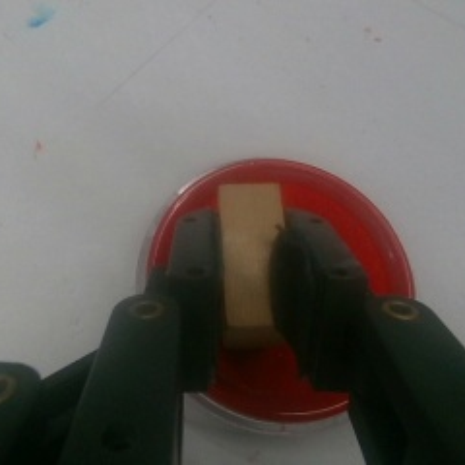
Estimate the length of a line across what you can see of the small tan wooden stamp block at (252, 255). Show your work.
Physical span ~ 3.6 cm
Opposite edges: (249, 185), (256, 348)
Apparent span = sqrt((256 - 249)**2 + (348 - 185)**2) = 163 px
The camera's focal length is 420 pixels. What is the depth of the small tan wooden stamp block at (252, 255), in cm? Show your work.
Distance = focal length * physical span / apparent span = 420 * 3.6 / 163 = 9.3 cm
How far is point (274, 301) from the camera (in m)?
0.089
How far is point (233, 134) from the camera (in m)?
0.153
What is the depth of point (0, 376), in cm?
6.0
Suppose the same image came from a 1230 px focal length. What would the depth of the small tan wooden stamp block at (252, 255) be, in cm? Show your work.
Distance = focal length * physical span / apparent span = 1230 * 3.6 / 163 = 27.2 cm
